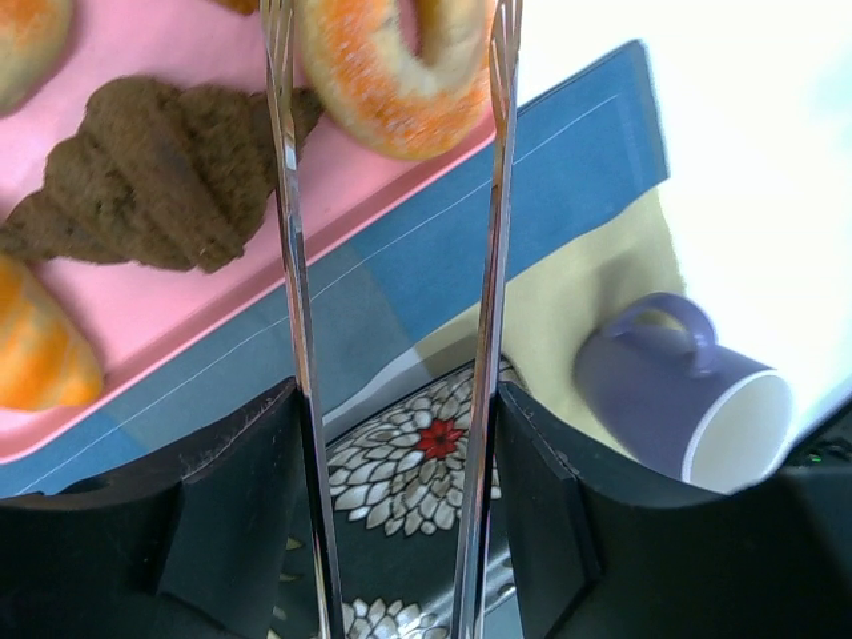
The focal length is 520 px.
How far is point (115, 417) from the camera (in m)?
0.24
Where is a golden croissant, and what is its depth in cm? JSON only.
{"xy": [40, 340], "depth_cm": 18.9}
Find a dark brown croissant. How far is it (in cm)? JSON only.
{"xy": [147, 180], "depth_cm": 17.5}
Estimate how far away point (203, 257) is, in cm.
19.3
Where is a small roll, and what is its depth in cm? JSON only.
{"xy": [25, 40], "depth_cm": 16.3}
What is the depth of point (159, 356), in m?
0.23
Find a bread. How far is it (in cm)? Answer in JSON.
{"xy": [400, 81], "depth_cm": 20.2}
